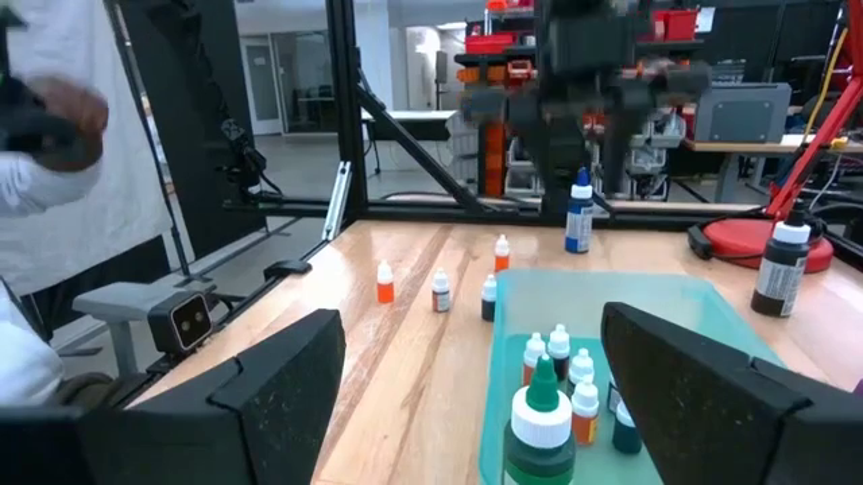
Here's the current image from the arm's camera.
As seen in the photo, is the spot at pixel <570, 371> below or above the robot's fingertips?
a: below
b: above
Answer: a: below
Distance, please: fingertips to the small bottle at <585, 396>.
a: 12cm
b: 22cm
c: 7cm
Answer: b: 22cm
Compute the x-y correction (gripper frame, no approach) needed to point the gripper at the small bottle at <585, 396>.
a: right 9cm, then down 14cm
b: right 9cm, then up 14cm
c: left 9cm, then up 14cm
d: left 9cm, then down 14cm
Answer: a: right 9cm, then down 14cm
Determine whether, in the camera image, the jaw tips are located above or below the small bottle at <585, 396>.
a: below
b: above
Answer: b: above
